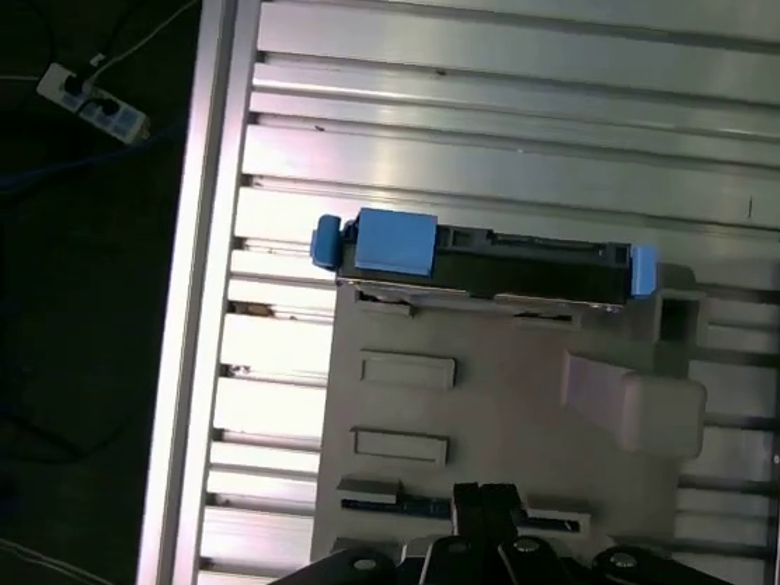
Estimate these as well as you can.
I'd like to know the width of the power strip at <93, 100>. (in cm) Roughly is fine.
7 centimetres or so.
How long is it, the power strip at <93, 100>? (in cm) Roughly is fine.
25 centimetres or so.
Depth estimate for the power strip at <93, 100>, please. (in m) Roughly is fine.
Its depth is about 1.16 metres.
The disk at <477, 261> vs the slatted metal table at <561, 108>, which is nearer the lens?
The disk is closer to the camera.
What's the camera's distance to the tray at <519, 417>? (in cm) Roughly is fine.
34 centimetres.
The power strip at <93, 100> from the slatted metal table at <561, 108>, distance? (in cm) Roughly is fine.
Just about 119 centimetres.
